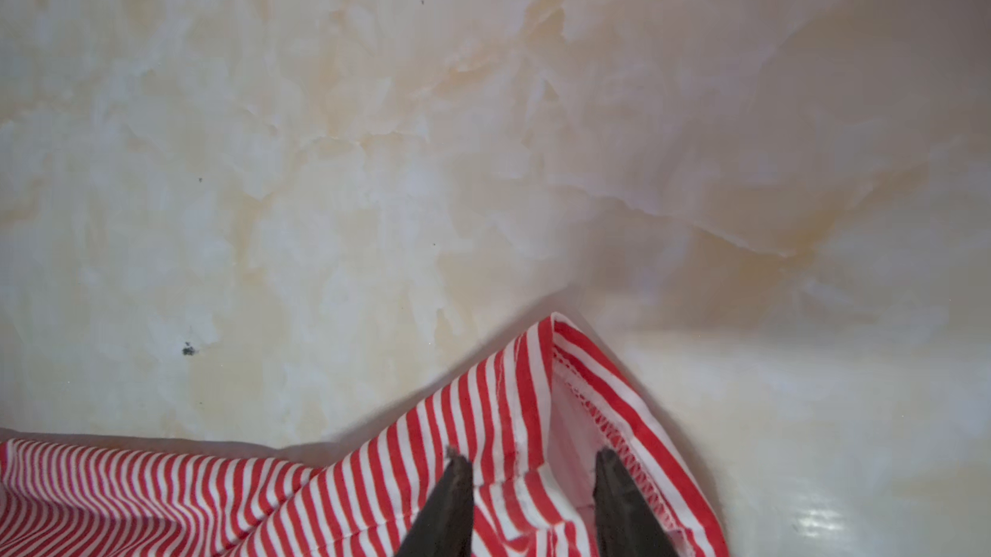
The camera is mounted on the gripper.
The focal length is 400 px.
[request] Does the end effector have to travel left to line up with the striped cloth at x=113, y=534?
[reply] Yes.
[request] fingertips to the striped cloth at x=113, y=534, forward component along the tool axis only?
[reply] 6.8 cm.
